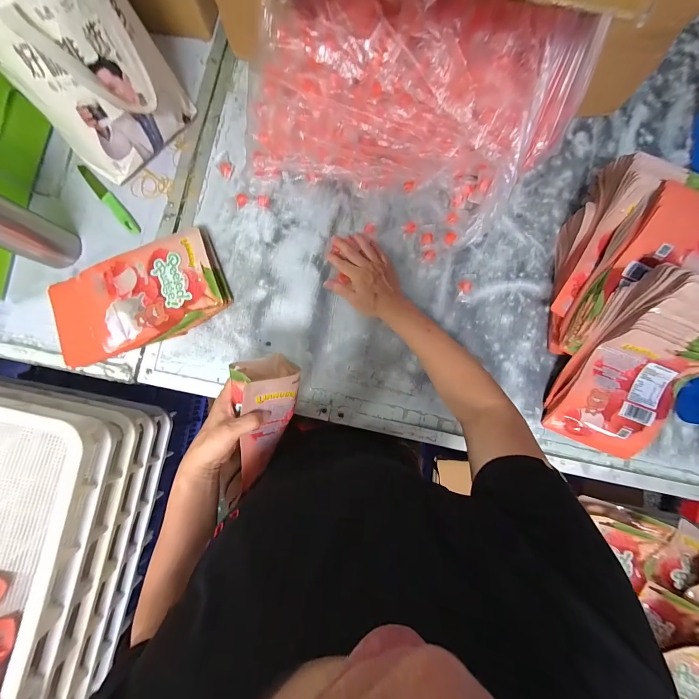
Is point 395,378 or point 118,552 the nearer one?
point 395,378

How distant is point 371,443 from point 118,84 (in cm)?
68.1

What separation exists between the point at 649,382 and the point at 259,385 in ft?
2.011

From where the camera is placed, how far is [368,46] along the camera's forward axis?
0.460 metres

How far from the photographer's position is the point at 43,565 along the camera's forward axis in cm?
43.8

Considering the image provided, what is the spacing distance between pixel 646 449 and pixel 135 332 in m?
0.933

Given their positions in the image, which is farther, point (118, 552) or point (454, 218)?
point (118, 552)

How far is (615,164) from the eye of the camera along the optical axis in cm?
49.2

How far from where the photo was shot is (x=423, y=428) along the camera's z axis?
53.0 cm

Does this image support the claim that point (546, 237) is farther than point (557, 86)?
Yes

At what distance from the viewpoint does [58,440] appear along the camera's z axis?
1.553ft

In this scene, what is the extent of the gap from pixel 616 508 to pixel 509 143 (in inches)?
24.83

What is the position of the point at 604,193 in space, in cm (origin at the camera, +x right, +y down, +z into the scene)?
(42.3, -25.9, 49.2)

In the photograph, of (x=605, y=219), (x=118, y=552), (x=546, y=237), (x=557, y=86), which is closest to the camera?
(x=557, y=86)

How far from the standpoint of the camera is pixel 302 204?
1.888 ft

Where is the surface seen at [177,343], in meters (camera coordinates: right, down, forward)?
(-0.321, -0.011, 0.554)

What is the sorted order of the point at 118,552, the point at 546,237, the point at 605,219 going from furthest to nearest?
the point at 118,552 > the point at 546,237 > the point at 605,219

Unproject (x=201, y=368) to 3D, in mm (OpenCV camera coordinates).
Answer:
(-276, 36, 550)

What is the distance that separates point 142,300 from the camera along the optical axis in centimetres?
52.7

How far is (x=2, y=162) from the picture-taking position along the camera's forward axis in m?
0.531

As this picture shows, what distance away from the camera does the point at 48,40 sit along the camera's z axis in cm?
37.2

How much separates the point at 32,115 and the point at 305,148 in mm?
507

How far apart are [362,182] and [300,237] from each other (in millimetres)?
156
